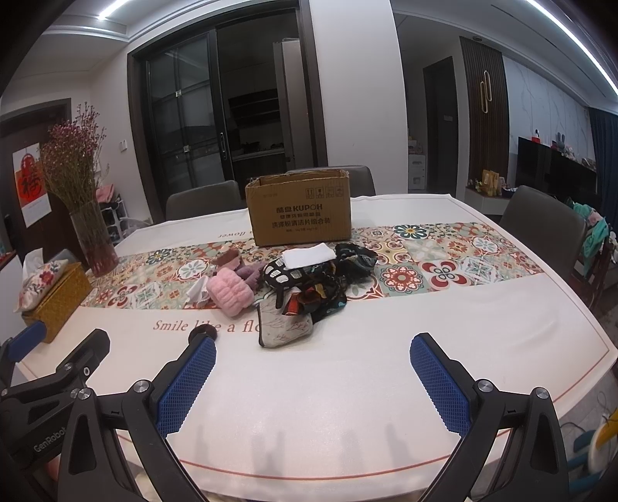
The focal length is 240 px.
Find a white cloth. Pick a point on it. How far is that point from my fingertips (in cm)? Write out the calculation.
Where the fingertips would meet: at (314, 331), depth: about 12.9 cm
White cloth: at (299, 256), depth: about 39.4 cm
Forward = object depth - fingertip depth = 39.4 - 12.9 = 26.5 cm
Right of the fingertips: about -2.3 cm
Down from the fingertips: about -5.2 cm
Distance = sqrt(forward^2 + right^2 + down^2) = sqrt(26.5^2 + (-2.3)^2 + (-5.2)^2) = 27.1 cm
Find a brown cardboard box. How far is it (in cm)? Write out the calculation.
Position in the image: (292, 208)
Edge pixels: (248, 210), (349, 203)
Apparent span = sqrt((349 - 248)^2 + (210 - 203)^2) = 101 px
Physical span: about 22.8 cm
Distance = focal length * physical span / apparent span = 240 * 22.8 / 101 = 54.2 cm
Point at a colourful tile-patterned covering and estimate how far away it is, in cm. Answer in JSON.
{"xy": [419, 258], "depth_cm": 46.2}
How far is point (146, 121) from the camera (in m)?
1.37
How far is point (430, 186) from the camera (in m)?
3.40
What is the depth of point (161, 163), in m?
1.61
